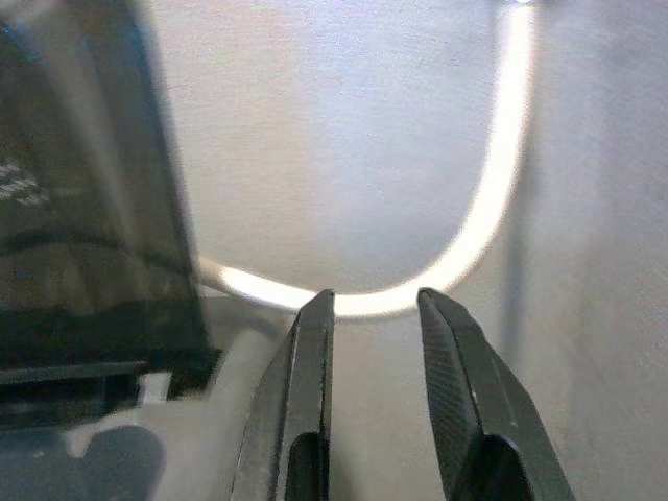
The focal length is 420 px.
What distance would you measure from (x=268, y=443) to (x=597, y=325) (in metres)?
0.437

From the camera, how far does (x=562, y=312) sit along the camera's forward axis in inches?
17.38

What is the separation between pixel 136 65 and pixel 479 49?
28.0cm

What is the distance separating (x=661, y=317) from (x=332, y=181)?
0.293 metres

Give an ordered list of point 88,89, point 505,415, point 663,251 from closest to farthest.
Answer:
point 505,415 < point 88,89 < point 663,251

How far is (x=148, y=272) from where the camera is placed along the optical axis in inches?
9.23

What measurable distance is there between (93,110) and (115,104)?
1.2cm

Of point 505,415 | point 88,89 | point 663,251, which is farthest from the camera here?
point 663,251

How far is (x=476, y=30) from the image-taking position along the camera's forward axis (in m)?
0.350

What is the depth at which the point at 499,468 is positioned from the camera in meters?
0.067

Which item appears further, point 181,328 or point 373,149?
point 373,149

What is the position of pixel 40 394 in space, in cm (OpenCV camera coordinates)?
(-17.2, 8.6, 24.4)

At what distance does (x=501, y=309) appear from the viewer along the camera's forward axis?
0.446 m

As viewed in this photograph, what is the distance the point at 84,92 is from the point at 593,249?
43.1 centimetres

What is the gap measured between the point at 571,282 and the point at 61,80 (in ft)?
1.494

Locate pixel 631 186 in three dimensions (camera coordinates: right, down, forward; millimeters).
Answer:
(247, -49, 350)

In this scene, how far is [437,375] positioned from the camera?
0.086m

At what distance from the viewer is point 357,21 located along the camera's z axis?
13.80 inches

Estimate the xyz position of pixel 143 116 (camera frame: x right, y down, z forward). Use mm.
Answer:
(-96, -65, 210)

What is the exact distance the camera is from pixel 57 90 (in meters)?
0.210

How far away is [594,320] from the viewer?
0.414 m

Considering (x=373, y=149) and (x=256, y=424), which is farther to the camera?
(x=373, y=149)

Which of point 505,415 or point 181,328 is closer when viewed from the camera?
point 505,415
